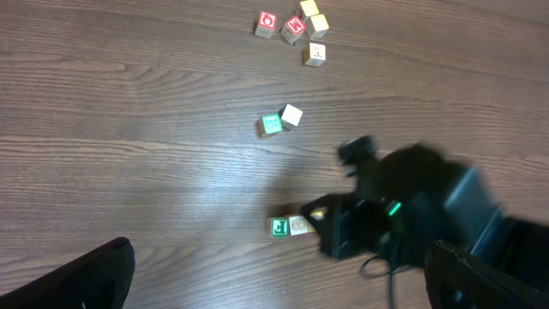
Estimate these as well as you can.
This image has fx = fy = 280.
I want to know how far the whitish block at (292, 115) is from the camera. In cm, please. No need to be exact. It's roughly 48 centimetres from the lens.
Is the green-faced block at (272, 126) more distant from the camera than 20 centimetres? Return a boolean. True
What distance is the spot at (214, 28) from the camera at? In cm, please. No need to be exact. I'd estimate 49 centimetres.
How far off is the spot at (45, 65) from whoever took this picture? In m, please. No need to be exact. About 0.40 metres.
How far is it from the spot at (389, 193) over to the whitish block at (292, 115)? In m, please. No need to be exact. About 0.28 metres apart.
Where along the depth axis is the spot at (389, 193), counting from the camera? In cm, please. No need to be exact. The depth is 23 centimetres.
